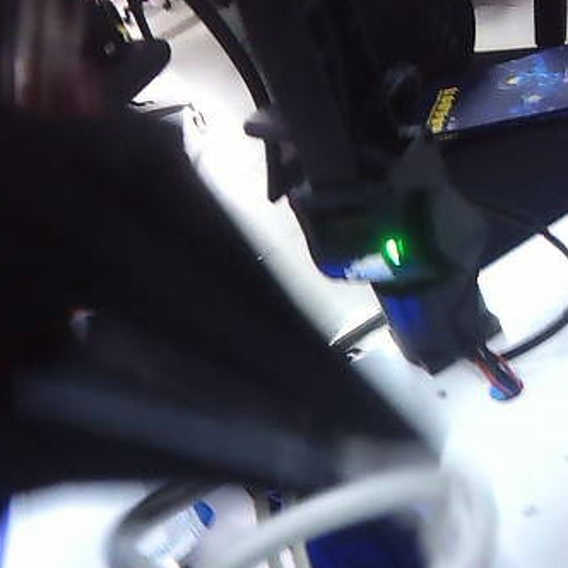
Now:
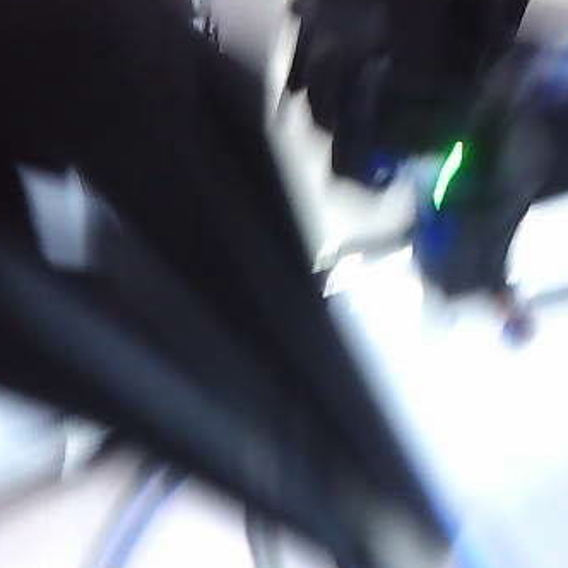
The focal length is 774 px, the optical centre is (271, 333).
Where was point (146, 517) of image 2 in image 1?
out of view
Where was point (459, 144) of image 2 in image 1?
[390, 241]
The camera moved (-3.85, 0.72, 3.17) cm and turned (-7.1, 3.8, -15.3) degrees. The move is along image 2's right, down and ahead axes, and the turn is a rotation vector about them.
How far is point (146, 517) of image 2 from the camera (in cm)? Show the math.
Same point in image 1: out of view, so can't triangulate
Estimated depth ≈ 36.9 cm
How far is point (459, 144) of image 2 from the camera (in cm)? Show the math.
Same point in image 1: (390, 241)
Lens distortion: small
Without the rotation = (390, 241) rotated by (7.1, -3.8, 15.3) degrees = (373, 173)
Disparity in x = 373 - 459 = -86 px
Pixels from centre = 373 - 271 = 102 px
Depth = (focal length * move right - pixels from centre * move ahead) / disparity = (774 * (-3.85) - 102 * 3.17) / (-86) = (-2979.9 - 323.34) / (-86) = -3303.24 / (-86) = 38.4 cm
